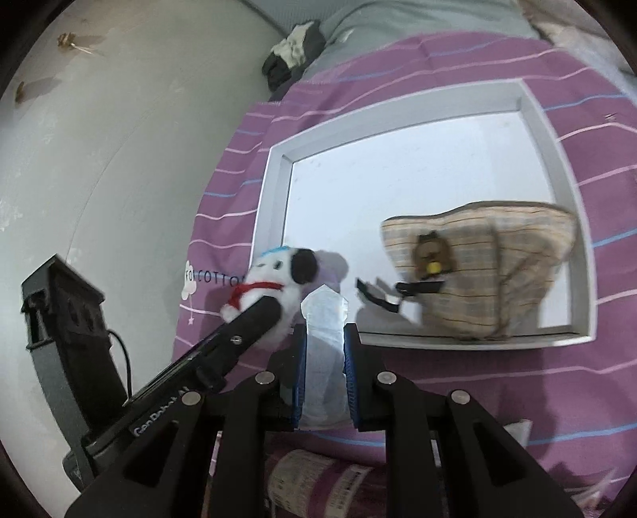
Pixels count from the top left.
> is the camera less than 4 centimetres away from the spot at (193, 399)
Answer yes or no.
No
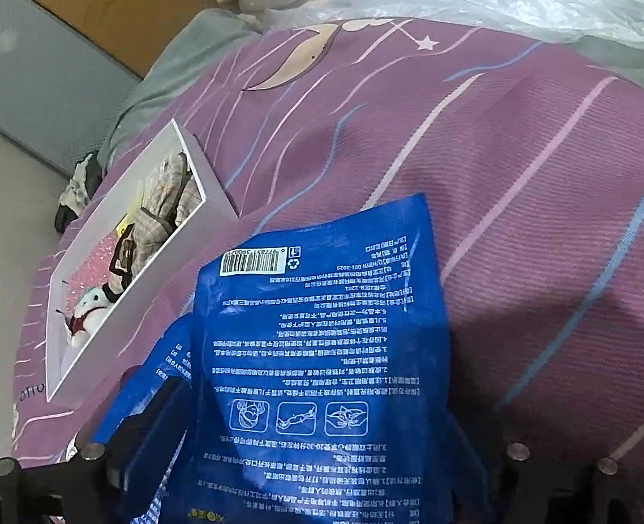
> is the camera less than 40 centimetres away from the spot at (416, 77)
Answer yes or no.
Yes
